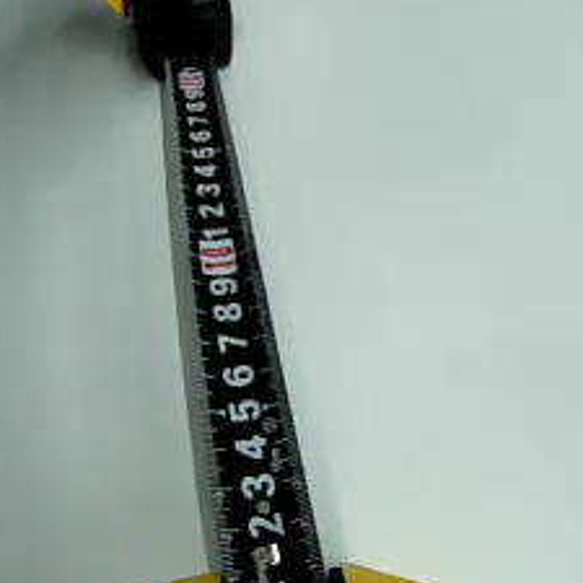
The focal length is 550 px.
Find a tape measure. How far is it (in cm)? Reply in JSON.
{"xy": [270, 563], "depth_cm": 11.5}
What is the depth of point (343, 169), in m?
0.19
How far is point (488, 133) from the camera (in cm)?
20.1
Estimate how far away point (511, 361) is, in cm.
15.1
